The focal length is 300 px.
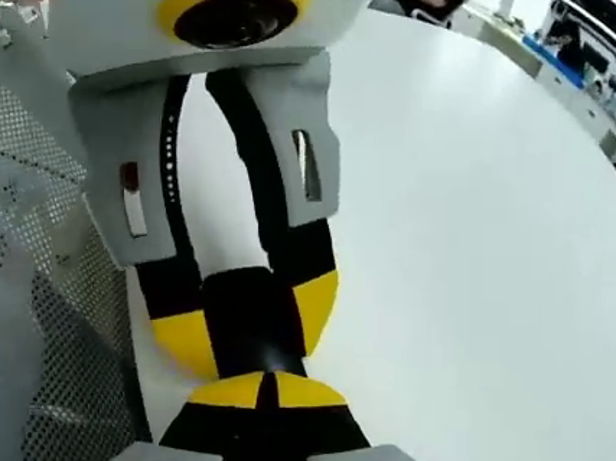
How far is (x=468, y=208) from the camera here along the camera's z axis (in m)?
0.24

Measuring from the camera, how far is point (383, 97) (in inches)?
12.86

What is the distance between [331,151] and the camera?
0.386 feet

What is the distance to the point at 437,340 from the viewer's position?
168mm

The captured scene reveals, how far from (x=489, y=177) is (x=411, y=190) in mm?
121

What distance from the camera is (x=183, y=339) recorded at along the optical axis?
0.11 meters

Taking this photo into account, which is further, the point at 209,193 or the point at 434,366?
the point at 209,193

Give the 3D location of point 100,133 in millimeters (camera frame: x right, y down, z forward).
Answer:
(-66, -32, 77)

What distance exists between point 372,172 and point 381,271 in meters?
0.09

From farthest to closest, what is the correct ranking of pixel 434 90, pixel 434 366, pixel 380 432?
pixel 434 90 > pixel 434 366 > pixel 380 432

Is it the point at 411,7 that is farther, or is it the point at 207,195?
the point at 411,7

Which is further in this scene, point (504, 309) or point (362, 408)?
point (504, 309)

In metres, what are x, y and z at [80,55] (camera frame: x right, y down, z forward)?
(-0.049, -0.040, 0.045)

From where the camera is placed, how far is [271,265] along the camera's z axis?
129mm

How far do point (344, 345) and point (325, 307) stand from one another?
37 millimetres

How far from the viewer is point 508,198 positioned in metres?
0.27

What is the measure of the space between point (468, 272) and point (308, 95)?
0.569 ft

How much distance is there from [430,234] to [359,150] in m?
0.09

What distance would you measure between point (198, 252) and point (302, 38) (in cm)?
13.6

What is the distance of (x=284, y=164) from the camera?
0.11 metres

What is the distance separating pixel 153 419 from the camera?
113mm

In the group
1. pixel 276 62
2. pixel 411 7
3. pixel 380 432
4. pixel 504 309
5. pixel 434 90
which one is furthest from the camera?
pixel 411 7

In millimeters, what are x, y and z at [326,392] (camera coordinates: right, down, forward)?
(8, 53, 90)
